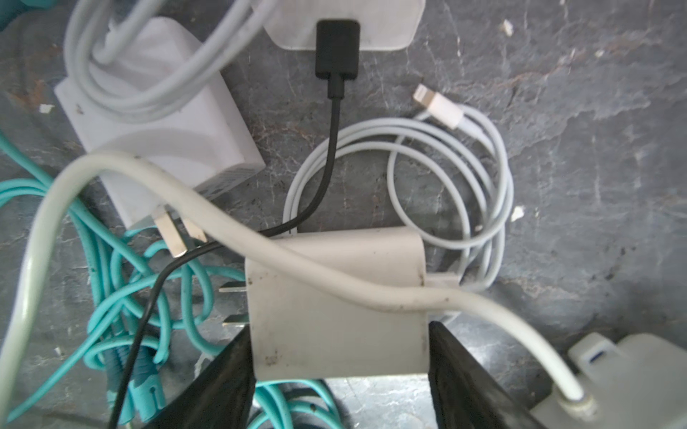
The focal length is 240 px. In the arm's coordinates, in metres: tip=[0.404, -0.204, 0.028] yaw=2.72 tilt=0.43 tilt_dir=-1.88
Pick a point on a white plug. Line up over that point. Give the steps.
White plug: at (326, 353)
Where the gripper would land: (343, 340)
Gap right in the image ≈ -0.004 m
Gap up in the image ≈ 0.009 m, ignoring height (the point only appears below the landing spot because of the viewpoint)
Image right, in the arm's axes = (cos(yaw), sin(yaw)) = (cos(2.72), sin(2.72)) = (-0.912, 0.409)
Image up, in the arm's axes = (-sin(yaw), cos(yaw)) = (-0.409, -0.912)
Move = gap right × image right + gap up × image up = -0.004 × (-0.912, 0.409) + 0.009 × (-0.409, -0.912) = (0.000, -0.010) m
New position = tip + move = (0.404, -0.204) + (0.000, -0.010) = (0.404, -0.214) m
Length of the move = √(0.000² + (-0.010)²) = 0.010 m
Lined up before the move (within 0.02 m)? 0.010 < 0.02, so yes
